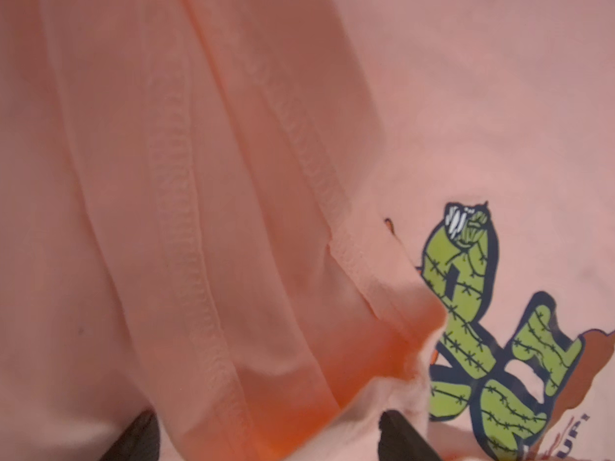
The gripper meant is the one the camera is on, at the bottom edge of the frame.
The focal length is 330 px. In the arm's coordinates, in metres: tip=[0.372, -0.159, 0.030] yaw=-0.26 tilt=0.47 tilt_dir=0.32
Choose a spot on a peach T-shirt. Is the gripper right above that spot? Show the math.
Peach T-shirt: pixel (527, 112)
Going straight down, the gripper lands at: (248, 399)
Gap right in the image ≈ 0.116 m
Gap up in the image ≈ 0.090 m
Image right, in the arm's axes = (cos(yaw), sin(yaw)) = (cos(-0.26), sin(-0.26)) = (0.966, -0.257)
Image up, in the arm's axes = (-sin(yaw), cos(yaw)) = (0.257, 0.966)
Move = gap right × image right + gap up × image up = 0.116 × (0.966, -0.257) + 0.090 × (0.257, 0.966) = (0.135, 0.057) m
Target = tip + move = (0.372, -0.159) + (0.135, 0.057) = (0.507, -0.102) m
Distance to move = √(0.135² + 0.057²) = 0.147 m
Lined up (within 0.02 m)? 0.147 ≥ 0.02, so no
